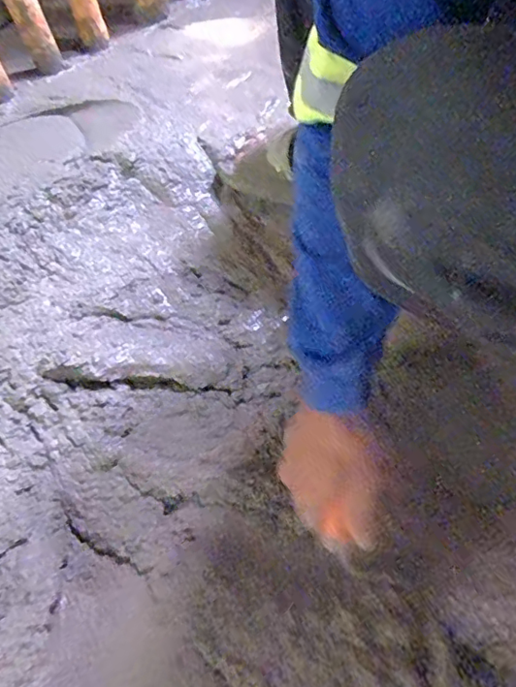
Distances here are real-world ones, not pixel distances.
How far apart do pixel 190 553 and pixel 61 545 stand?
11.5 centimetres

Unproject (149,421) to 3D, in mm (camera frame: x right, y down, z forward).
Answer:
(-108, 76, 565)

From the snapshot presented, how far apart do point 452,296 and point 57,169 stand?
1.653 feet

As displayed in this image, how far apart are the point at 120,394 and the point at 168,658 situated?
0.235 metres

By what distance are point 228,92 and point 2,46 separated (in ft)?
1.105

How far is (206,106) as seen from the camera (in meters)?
0.747

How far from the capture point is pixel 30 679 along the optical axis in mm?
449

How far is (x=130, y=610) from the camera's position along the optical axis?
483mm

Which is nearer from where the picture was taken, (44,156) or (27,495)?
(27,495)

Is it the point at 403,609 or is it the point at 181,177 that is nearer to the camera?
the point at 403,609

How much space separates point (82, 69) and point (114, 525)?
64.9cm

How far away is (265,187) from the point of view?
666 millimetres

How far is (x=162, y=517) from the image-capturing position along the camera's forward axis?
0.528 m

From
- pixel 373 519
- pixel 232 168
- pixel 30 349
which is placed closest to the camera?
pixel 373 519

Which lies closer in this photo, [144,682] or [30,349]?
[144,682]

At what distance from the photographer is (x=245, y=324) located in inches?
23.91

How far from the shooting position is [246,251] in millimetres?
646

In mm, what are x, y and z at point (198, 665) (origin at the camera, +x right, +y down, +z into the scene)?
(-45, 245, 452)

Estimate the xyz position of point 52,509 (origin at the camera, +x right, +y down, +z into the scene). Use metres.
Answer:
(-0.188, 0.149, 0.526)

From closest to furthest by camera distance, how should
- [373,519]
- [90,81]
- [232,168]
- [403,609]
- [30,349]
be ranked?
[403,609], [373,519], [30,349], [232,168], [90,81]

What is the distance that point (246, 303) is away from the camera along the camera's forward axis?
24.27 inches

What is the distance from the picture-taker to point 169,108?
0.742 metres

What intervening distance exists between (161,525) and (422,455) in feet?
0.817
